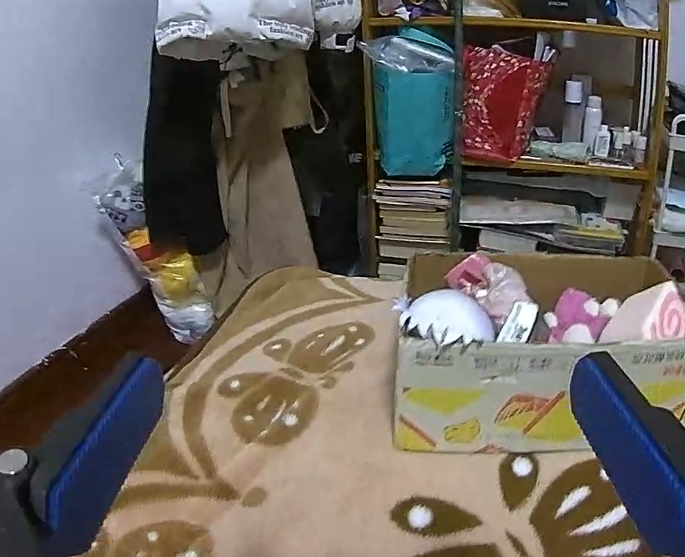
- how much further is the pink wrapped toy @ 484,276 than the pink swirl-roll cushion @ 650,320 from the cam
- 0.084 m.
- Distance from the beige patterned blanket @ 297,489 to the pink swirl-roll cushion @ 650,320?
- 0.294 m.
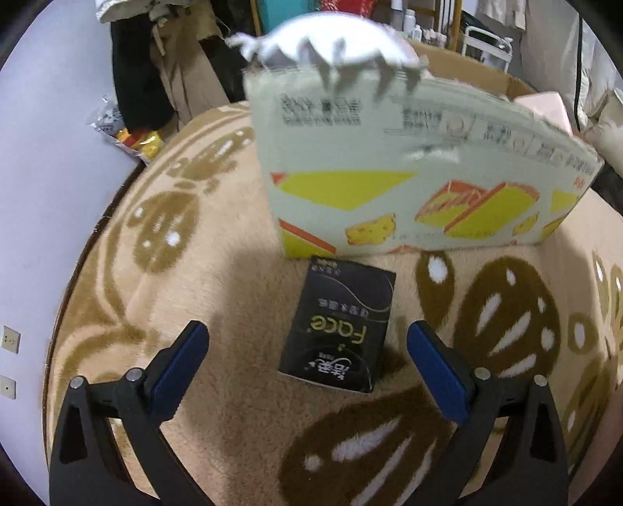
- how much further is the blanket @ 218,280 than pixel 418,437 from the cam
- 0.054 m.
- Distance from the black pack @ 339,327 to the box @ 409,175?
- 0.076 m.
